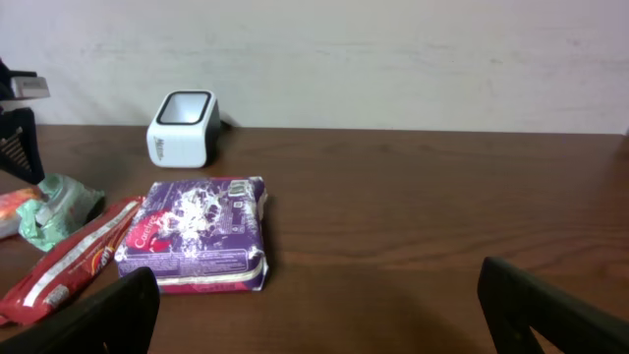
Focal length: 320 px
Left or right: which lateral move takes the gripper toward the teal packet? left
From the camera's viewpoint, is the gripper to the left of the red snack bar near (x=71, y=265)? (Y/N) N
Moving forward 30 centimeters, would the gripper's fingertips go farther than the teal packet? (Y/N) Y
